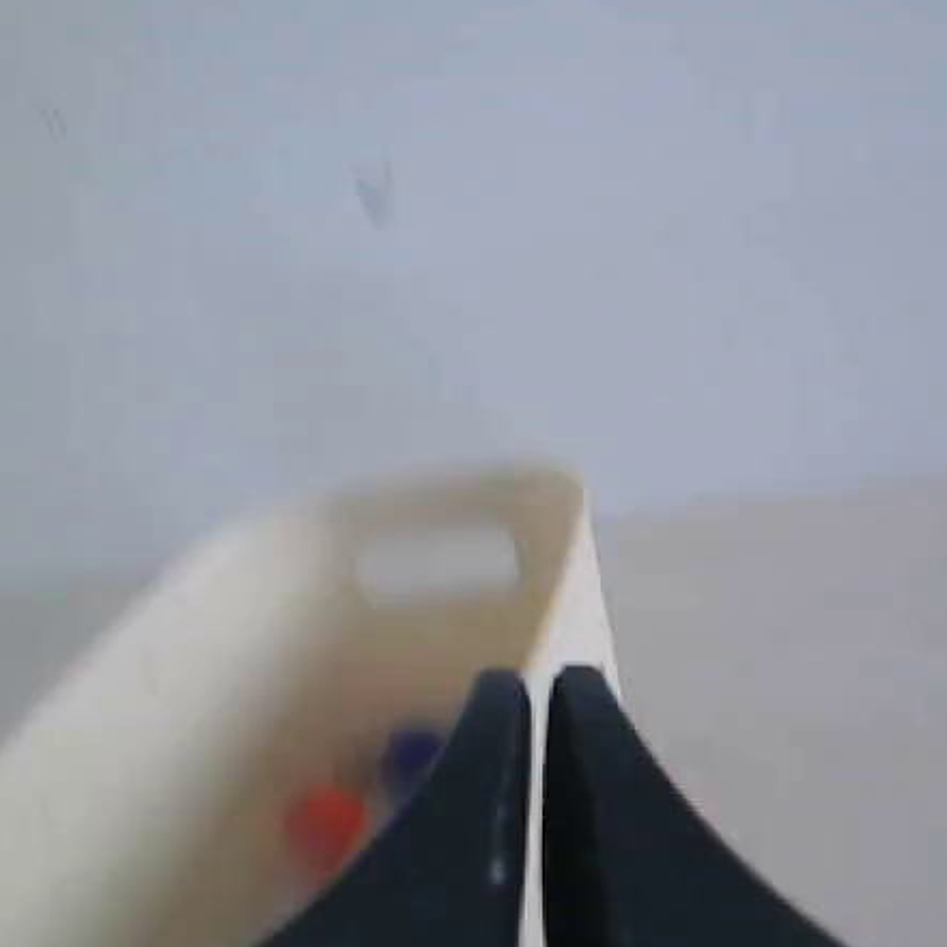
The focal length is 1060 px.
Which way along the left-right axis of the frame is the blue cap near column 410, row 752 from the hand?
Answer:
Left.
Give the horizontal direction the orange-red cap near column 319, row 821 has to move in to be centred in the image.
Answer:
Right.
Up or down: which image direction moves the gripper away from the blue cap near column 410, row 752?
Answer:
Up.
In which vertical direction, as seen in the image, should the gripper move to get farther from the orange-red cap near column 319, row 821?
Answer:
Up.
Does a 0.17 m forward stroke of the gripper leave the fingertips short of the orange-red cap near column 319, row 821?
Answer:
Yes.
